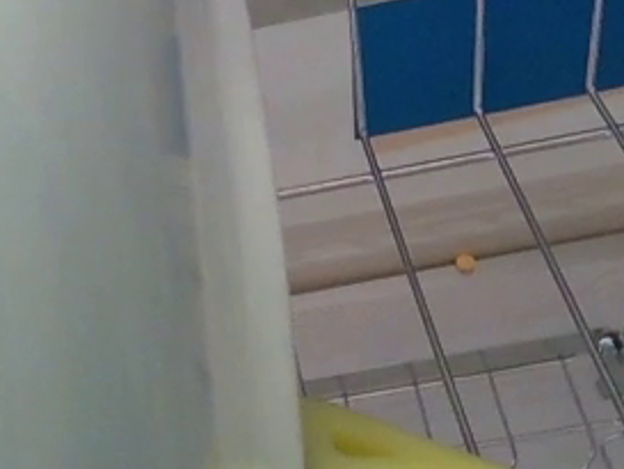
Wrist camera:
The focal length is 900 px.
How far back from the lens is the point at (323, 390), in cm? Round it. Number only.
50
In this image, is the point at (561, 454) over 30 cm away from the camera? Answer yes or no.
yes
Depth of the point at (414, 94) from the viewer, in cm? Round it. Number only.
46
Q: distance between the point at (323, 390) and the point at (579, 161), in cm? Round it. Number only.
19
